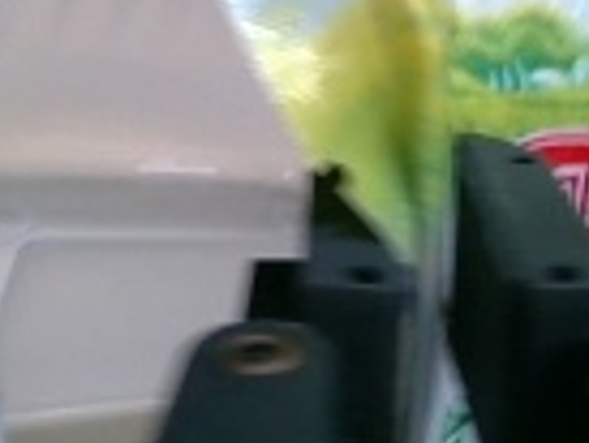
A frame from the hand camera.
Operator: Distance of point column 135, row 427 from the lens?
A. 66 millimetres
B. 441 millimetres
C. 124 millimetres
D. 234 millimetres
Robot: D. 234 millimetres
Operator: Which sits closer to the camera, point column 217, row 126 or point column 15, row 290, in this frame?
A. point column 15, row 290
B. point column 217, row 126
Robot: A. point column 15, row 290
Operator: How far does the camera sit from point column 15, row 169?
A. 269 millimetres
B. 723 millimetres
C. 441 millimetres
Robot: A. 269 millimetres
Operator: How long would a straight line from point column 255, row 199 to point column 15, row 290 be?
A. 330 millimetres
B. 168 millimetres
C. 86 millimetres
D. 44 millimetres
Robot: C. 86 millimetres
